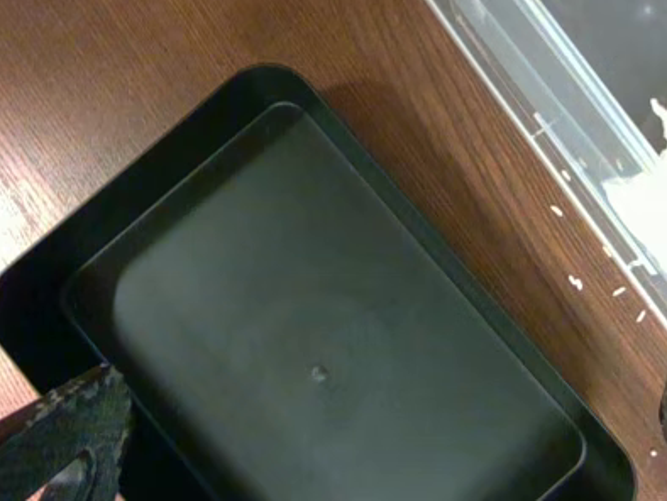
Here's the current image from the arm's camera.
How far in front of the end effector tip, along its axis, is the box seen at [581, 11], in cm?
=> The approach depth from the fingertips to the box seen at [581, 11] is about 24.6 centimetres.
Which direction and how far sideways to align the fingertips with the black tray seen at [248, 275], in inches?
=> I need to move sideways to line up with the black tray seen at [248, 275], and the move is 3.2 inches to the left.
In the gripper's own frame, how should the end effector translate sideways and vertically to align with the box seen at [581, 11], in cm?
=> To center the box seen at [581, 11] on the tool axis, the gripper moves 10.0 centimetres to the right and 3.2 centimetres up.
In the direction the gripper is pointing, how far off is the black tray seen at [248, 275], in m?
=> Looking down the gripper's axis, the fingertips are behind the black tray seen at [248, 275] by 0.176 metres.
